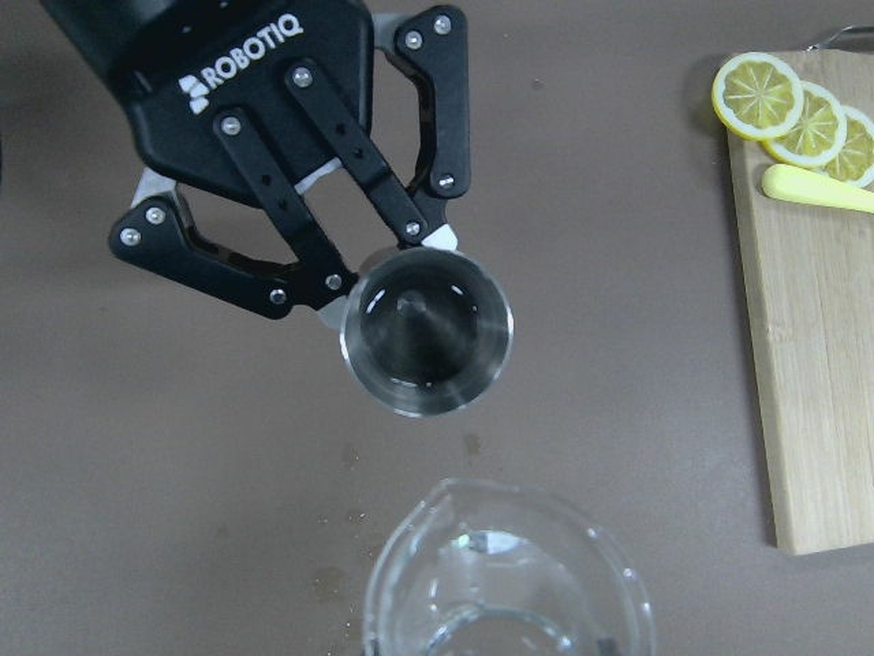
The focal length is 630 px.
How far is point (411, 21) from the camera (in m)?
0.189
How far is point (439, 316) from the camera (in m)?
0.184
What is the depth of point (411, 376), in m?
0.184
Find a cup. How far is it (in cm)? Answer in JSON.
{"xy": [568, 591], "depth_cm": 39.6}
